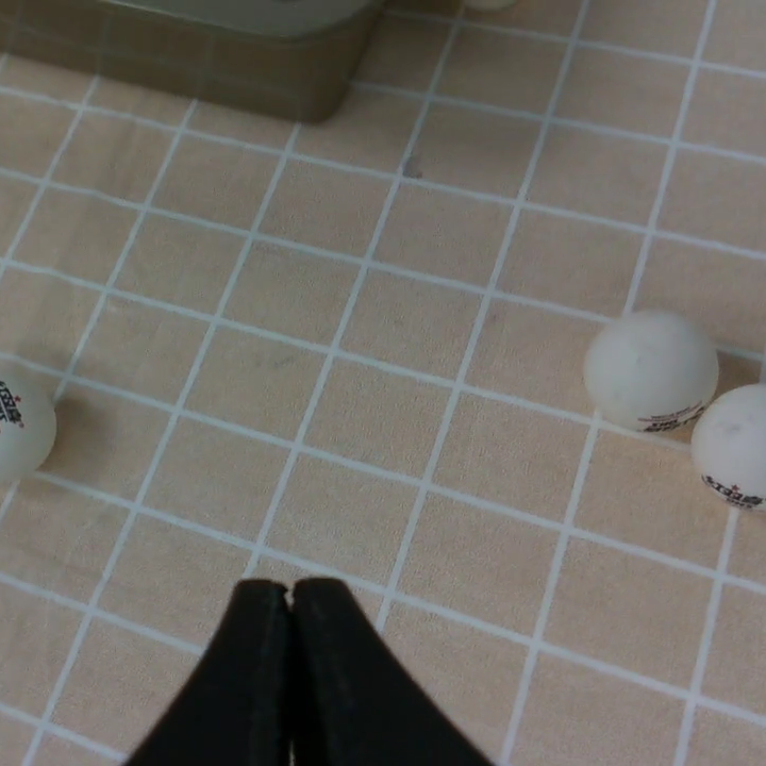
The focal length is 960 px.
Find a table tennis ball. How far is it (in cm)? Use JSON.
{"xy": [764, 437], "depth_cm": 28.3}
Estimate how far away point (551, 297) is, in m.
0.35
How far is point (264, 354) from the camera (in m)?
0.36
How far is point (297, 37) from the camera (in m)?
0.30
